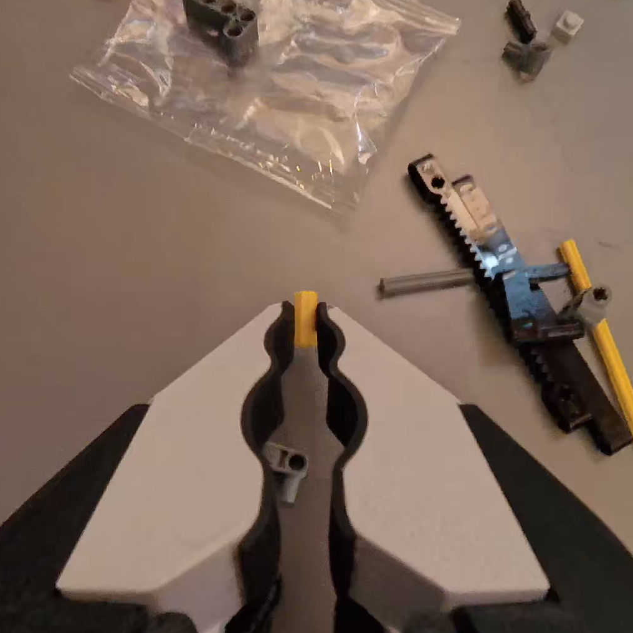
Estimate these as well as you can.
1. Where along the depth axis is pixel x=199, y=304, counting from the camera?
That's 0.170 m.
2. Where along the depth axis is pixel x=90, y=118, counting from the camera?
That's 0.185 m.
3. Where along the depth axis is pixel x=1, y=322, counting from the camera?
That's 0.166 m.
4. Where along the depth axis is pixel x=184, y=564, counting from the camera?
That's 0.063 m.
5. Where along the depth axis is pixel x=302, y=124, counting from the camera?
That's 0.187 m.
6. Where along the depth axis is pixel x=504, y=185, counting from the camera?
That's 0.185 m.
